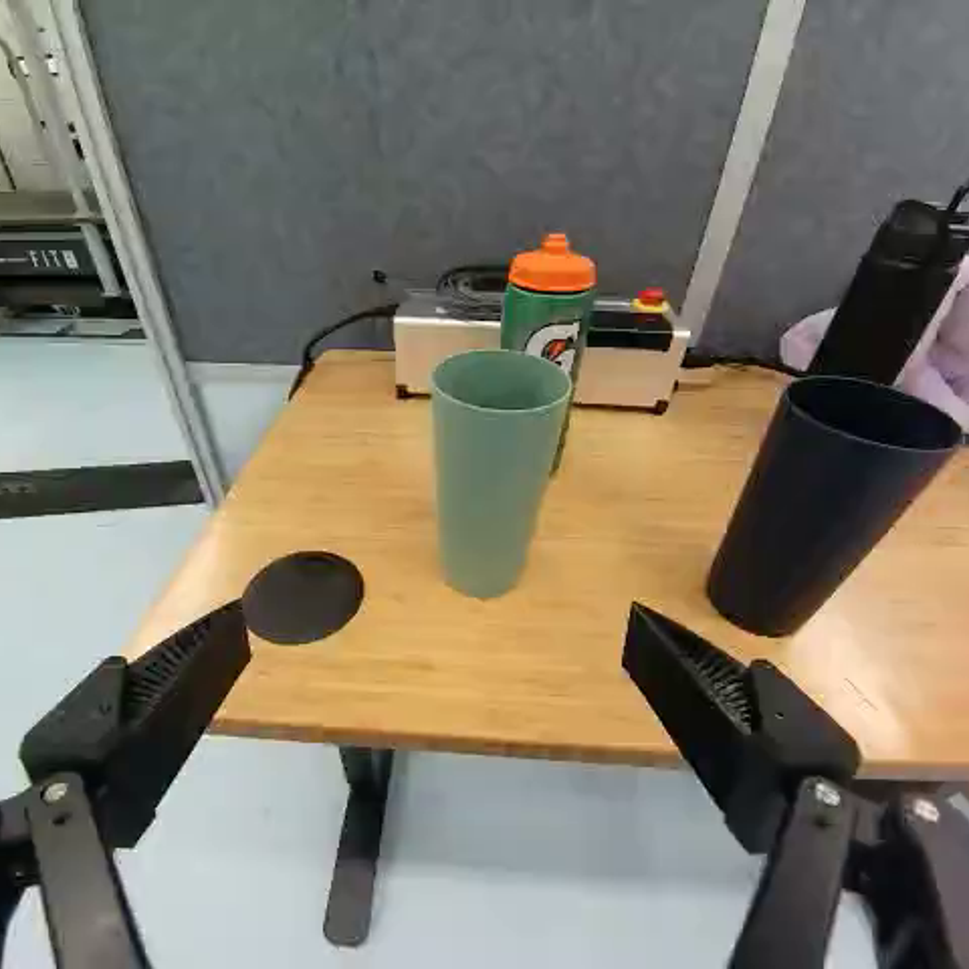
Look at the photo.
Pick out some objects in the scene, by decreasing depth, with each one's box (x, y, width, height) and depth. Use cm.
- green bottle: [501, 232, 95, 154]; 38.4 cm
- black round coaster: [242, 551, 121, 93]; 37.5 cm
- green plastic cup: [432, 349, 139, 249]; 26.7 cm

